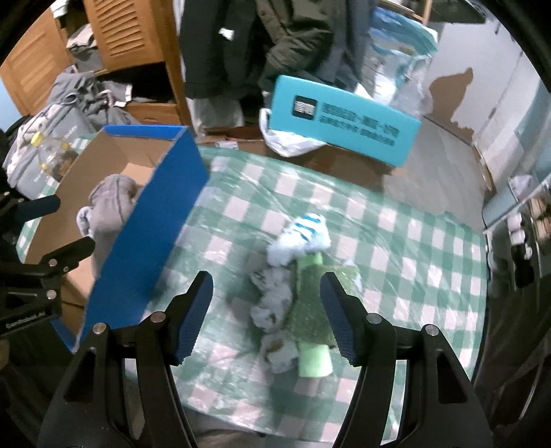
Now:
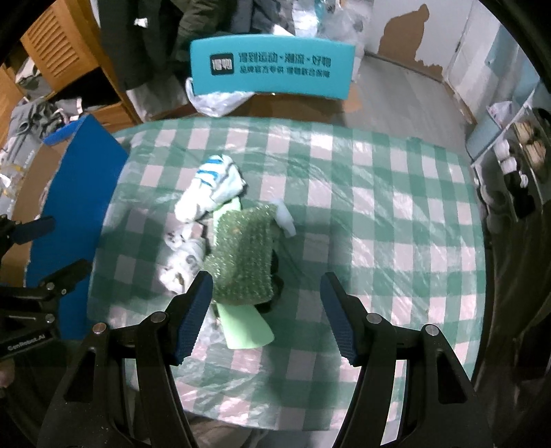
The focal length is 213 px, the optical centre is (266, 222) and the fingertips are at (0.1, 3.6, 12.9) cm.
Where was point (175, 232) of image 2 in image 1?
[263, 273]
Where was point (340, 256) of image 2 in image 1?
[386, 309]
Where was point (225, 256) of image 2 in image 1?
[315, 304]
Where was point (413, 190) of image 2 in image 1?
[444, 265]
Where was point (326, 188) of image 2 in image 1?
[385, 255]
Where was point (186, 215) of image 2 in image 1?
[279, 261]
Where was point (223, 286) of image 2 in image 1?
[312, 329]
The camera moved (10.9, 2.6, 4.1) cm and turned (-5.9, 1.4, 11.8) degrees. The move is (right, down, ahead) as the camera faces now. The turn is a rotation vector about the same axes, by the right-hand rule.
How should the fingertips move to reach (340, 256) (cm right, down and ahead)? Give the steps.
Match in image 1: (386, 309)
Lens distortion: too large to triangulate
Depth by eye ≈ 24.1 cm
Right of the camera ≈ 8.8 cm
Down from the camera ≈ 4.0 cm
Offset = (right, down, depth) − fingertips = (8.8, 4.0, 24.1) − (0.1, 3.6, 12.9) = (8.7, 0.4, 11.2) cm
Between the fingers? no
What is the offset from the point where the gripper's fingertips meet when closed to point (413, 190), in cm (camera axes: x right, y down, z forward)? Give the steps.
Match in image 1: (444, 265)
Lens distortion: too large to triangulate
Depth by eye ≈ 24.9 cm
Right of the camera ≈ 21.0 cm
Down from the camera ≈ -4.6 cm
Offset = (right, down, depth) − fingertips = (21.0, -4.6, 24.9) − (0.1, 3.6, 12.9) = (20.9, -8.2, 12.0) cm
Between the fingers? no
